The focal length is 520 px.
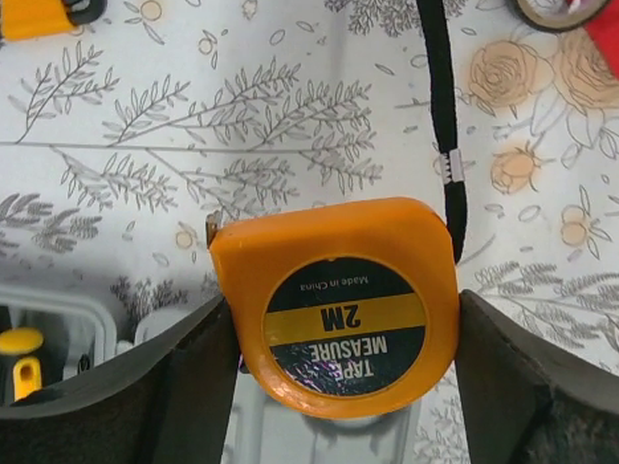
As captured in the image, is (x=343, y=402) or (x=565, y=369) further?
(x=343, y=402)

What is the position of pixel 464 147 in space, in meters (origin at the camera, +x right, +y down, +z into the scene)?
(0.065, -0.035, 0.214)

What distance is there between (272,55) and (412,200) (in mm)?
119

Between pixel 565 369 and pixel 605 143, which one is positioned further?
pixel 605 143

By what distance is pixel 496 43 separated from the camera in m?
0.206

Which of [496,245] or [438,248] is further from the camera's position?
[496,245]

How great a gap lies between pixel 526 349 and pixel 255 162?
0.510 feet

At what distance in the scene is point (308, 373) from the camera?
5.27 inches

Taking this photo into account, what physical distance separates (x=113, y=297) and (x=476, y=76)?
18.2cm

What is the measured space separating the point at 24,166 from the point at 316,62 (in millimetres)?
137

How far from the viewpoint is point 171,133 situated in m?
0.228

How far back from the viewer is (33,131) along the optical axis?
0.235 m

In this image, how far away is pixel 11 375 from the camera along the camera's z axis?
218 millimetres

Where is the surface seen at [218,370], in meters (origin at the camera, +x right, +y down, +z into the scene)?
(-0.021, 0.032, 0.121)

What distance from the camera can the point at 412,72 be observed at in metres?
0.212

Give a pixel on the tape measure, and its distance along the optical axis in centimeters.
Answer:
[345,313], 12.9 centimeters

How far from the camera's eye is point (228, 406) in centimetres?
13.0

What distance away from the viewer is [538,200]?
21.4cm
